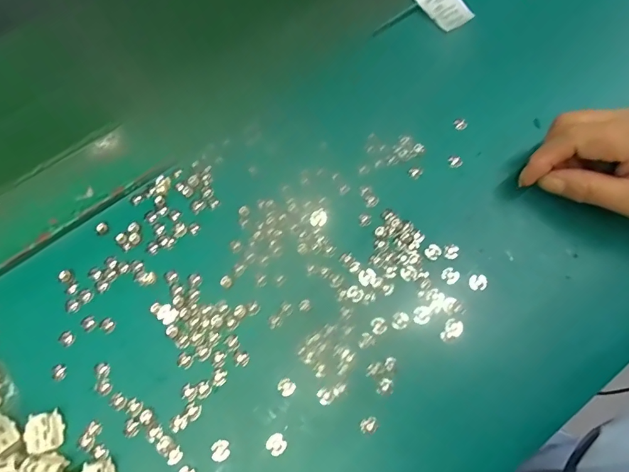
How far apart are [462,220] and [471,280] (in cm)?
4.5

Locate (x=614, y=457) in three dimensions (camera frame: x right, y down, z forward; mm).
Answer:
(170, 125, 241)

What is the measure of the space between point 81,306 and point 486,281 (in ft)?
0.92

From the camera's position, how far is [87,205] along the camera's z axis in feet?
1.01

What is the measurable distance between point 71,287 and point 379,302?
21.4 centimetres

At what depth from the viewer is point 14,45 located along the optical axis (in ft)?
1.56

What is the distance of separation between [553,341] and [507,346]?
0.03 metres

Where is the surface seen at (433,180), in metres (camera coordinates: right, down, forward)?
(0.089, -0.042, 0.321)

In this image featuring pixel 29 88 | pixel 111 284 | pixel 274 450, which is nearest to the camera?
pixel 274 450

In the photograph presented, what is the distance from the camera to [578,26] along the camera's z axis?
45.7cm

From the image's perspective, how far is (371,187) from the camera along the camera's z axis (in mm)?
320

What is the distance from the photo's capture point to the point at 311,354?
27.9cm

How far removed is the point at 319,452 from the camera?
26.2 cm

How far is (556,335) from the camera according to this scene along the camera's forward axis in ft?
0.93

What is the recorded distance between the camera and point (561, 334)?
0.28m

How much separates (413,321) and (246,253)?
0.12 metres

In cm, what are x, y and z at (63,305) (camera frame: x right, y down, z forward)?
(-17.3, 4.8, 29.5)

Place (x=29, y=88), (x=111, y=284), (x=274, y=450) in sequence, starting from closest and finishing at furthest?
(x=274, y=450) < (x=111, y=284) < (x=29, y=88)

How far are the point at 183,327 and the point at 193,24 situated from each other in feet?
2.50

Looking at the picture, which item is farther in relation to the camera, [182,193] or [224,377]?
[182,193]

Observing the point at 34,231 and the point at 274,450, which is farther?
the point at 34,231

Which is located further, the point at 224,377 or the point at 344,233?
the point at 344,233

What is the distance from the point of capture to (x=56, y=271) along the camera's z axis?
0.30 metres
